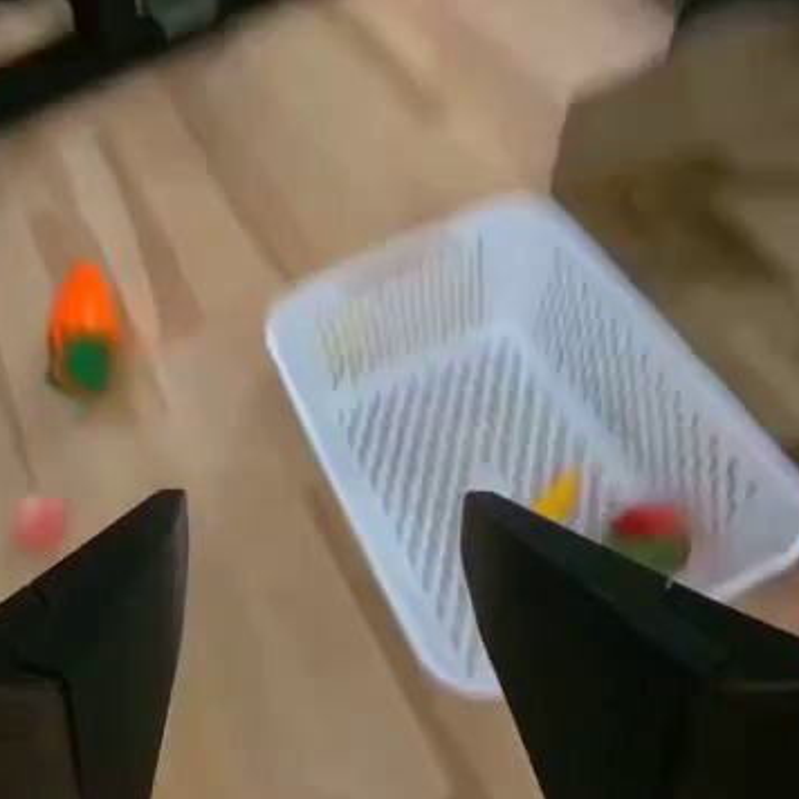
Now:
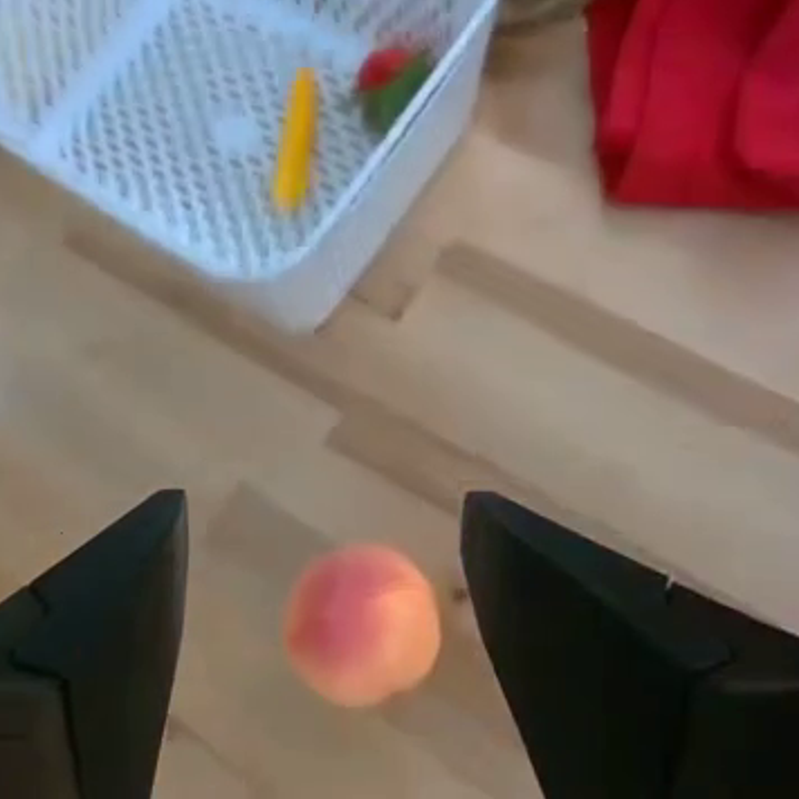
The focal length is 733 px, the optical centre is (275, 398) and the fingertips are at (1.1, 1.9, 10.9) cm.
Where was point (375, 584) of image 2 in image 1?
out of view
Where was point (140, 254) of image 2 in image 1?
[355, 542]
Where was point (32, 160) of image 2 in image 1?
[306, 422]
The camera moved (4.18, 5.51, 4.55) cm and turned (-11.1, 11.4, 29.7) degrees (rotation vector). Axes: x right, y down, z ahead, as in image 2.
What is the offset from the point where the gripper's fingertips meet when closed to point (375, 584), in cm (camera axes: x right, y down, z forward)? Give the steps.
Same point in image 1: out of view, so can't triangulate
Depth ≈ 23.5 cm
Right of the camera = (x - centre x) * depth / focal length = (375 - 275) * 23.5 / 733 = 3.2 cm
Down from the camera = (y - centre y) * depth / focal length = (584 - 398) * 23.5 / 733 = 6.0 cm
Offset = (right, down, depth) - fingertips = (3.2, 6.0, 23.5) - (1.1, 1.9, 10.9) = (2.1, 4.1, 12.6) cm
Is that point where the fingertips would close? no
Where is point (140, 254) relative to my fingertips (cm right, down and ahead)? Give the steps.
Same point in image 1: (355, 542)
Lens distortion: small
Without the rotation = (355, 542) rotated by (11.1, -11.4, -29.7) degrees = (238, 383)
Shift in y = 383 - 254 = 129 px
Pixels from centre = 383 - 398 = -15 px
Depth = (focal length * move down - pixels from centre * move ahead) / shift = (733 * 5.51 - (-15) * 4.55) / 129 = (4038.83 - (-68.25)) / 129 = 4107.08 / 129 = 31.8 cm
Right of the camera = (x - centre x) * depth / focal length = (140 - 275) * 31.8 / 733 = -5.9 cm
Down from the camera = (y - centre y) * depth / focal length = (254 - 398) * 31.8 / 733 = -6.2 cm
Offset = (right, down, depth) - fingertips = (-5.9, -6.2, 31.8) - (1.1, 1.9, 10.9) = (-7.0, -8.1, 20.9) cm
Is that point where the fingertips would close? no
